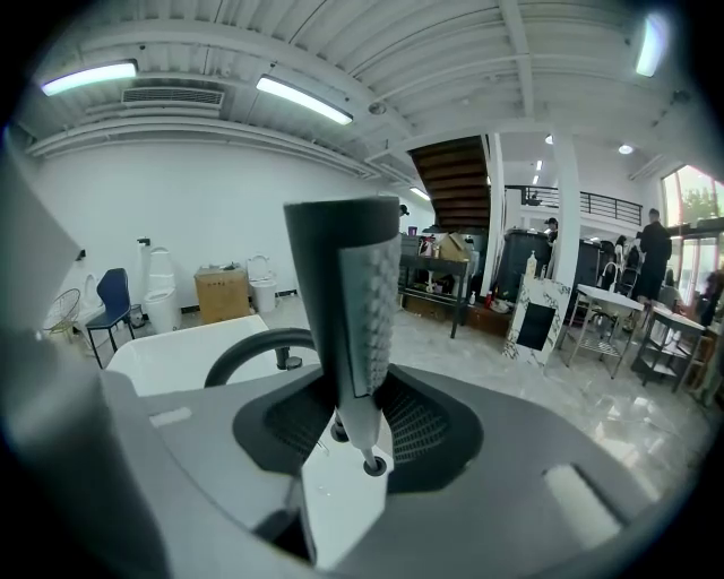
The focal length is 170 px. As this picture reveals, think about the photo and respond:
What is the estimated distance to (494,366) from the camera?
1247 mm

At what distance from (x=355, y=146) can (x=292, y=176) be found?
4.504 ft

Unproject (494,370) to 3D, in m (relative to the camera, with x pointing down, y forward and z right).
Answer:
(0.787, 1.205, 1.195)

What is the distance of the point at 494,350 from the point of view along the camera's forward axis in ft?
4.912

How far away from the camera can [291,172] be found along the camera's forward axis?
8.588 feet

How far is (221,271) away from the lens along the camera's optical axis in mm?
1686

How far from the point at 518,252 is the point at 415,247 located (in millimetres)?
1469

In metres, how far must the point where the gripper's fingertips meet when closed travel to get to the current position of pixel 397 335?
1.905

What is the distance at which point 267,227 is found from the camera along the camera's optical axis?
2.568 meters

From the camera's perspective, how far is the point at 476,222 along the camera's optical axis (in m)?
3.431

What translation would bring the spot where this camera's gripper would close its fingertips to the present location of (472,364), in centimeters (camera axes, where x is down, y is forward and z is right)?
(70.1, 121.7, 102.4)

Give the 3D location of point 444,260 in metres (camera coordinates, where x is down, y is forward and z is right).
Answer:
(-0.245, 1.773, 0.910)

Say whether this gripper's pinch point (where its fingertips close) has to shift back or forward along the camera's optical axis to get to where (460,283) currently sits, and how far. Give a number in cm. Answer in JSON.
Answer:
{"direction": "forward", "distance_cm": 154.6}

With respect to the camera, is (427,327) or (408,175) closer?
(427,327)

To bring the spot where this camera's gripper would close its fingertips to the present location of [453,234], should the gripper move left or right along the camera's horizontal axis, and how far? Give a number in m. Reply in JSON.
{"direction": "right", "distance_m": 1.278}

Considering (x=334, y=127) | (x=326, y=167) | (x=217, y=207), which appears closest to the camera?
(x=217, y=207)

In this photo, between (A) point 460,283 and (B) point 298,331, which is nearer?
(B) point 298,331

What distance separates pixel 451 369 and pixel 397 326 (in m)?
0.890

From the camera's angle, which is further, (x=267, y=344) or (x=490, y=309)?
(x=490, y=309)

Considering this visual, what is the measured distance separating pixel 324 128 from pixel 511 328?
3.788 meters

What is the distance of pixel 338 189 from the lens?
3385 mm

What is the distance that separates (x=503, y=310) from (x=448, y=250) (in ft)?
3.436

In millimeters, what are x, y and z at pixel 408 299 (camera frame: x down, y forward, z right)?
(258, 2646, 751)

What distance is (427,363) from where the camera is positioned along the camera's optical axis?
4.539ft

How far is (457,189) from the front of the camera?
9.921 feet

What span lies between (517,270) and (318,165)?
147.52 inches

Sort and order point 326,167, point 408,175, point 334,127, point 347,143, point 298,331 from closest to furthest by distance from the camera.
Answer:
point 298,331 < point 334,127 < point 347,143 < point 326,167 < point 408,175
